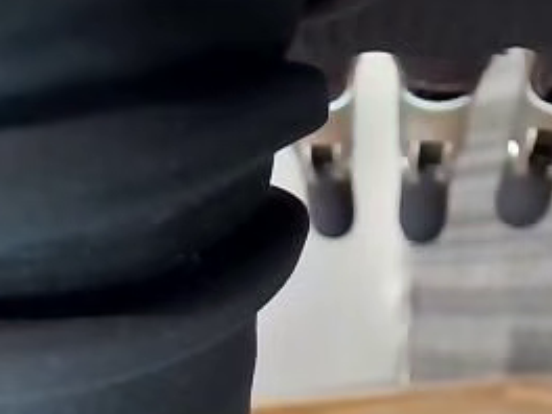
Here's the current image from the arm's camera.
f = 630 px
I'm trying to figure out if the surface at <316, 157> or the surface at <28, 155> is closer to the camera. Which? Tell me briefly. Looks like the surface at <28, 155>.
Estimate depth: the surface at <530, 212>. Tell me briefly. Roughly 17.4 cm.
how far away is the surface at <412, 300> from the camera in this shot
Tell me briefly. It's about 71.4 cm away.
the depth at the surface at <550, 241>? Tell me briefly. The camera is 57.8 cm from the surface at <550, 241>.
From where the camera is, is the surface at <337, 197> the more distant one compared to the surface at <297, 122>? yes
